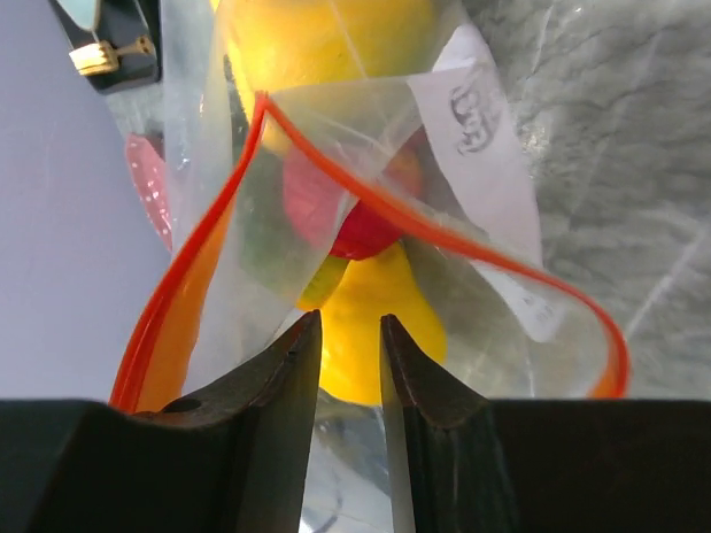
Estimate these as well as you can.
Give me the depth of the spot at 703,310.
A. 6 in
B. 4 in
A
How far do you reckon the spot at 466,22 is from the spot at 201,418?
A. 29 in
B. 6 in
C. 3 in
D. 14 in
B
What depth does the camera see the spot at 466,22 at?
A. 3 in
B. 13 in
C. 6 in
C
What's the depth of the spot at 624,242 in this frame?
A. 6 in
B. 3 in
A
How far into the scene is the spot at 706,377, counting from the camera?
A. 4 in
B. 6 in
C. 2 in
B
What's the z-distance of the spot at 55,218 from the camera?
A. 24 in
B. 16 in
A
Is it the spot at 201,418 or the spot at 527,134 that's farther from the camera?
A. the spot at 527,134
B. the spot at 201,418
A
